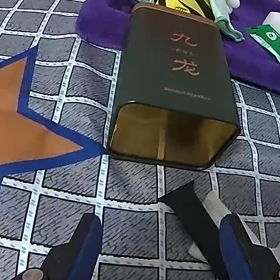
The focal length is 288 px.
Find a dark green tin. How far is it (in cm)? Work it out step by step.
Location: (175, 85)
Opposite edges: (117, 78), (235, 96)
Apparent size = √((235 − 117)² + (96 − 78)²) = 119 px
Physical size ≈ 7.8 cm
Depth = focal length × physical size / apparent size = 288 × 7.8 / 119 = 18.9 cm
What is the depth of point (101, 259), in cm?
16.3
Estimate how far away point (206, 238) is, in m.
0.192
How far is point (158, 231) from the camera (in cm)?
18.5
